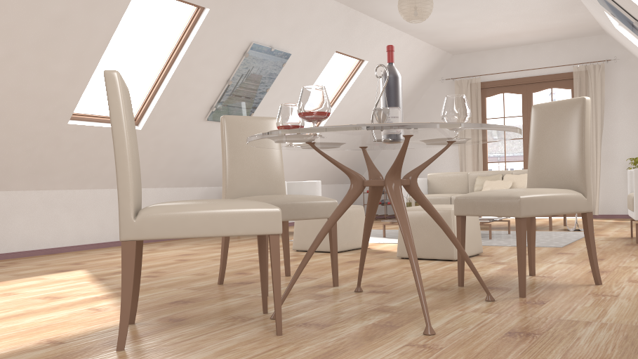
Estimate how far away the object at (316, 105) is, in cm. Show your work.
Edges: (314, 84), (314, 126)
Physical size ≈ 16.5 cm
Size in the image = 126 - 84 = 42 px
Focal length ≈ 620 px
Distance = focal length × physical size / size in the image = 620 × 16.5 / 42 = 243.6 cm
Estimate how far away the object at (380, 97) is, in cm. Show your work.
Edges: (377, 65), (372, 123)
Physical size ≈ 26.0 cm
Size in the image = √((377 - 372)² + (123 - 65)²) = 58 px
Distance = focal length × physical size / size in the image = 620 × 26.0 / 58 = 277.9 cm
